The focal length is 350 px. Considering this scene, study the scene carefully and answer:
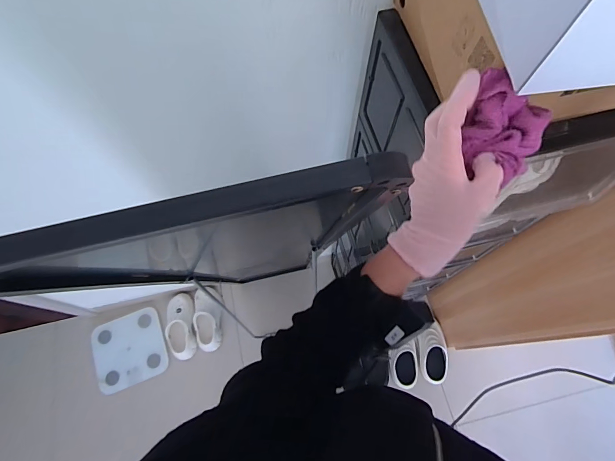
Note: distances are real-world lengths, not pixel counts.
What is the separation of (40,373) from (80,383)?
15.5 cm

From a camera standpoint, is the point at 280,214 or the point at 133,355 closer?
the point at 280,214

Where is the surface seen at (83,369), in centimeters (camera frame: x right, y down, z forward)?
(-88.1, 54.6, 136.1)

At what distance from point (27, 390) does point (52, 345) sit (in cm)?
17.0

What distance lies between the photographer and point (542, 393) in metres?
1.355

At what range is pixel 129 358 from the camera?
4.356 feet

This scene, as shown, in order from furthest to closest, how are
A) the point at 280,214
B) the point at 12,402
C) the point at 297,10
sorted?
1. the point at 12,402
2. the point at 280,214
3. the point at 297,10

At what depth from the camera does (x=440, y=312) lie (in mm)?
1359

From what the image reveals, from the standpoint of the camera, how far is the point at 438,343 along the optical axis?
1345mm

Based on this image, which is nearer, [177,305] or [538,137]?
[538,137]

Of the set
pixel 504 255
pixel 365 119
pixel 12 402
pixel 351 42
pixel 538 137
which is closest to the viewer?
pixel 538 137

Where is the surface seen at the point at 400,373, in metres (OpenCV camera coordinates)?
(0.358, 0.550, 1.329)

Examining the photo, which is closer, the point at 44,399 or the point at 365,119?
the point at 365,119

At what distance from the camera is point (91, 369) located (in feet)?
4.390

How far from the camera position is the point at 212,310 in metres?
1.421

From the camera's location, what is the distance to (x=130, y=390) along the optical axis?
1.340 meters

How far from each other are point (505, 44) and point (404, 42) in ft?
0.664

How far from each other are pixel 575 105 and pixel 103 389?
1.607 metres

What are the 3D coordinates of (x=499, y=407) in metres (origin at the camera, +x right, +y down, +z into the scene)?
(0.814, 0.751, 1.468)

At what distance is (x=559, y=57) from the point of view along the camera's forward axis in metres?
0.242

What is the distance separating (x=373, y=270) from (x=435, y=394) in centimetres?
119.4

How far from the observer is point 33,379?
134.0 centimetres

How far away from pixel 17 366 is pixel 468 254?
1665 mm
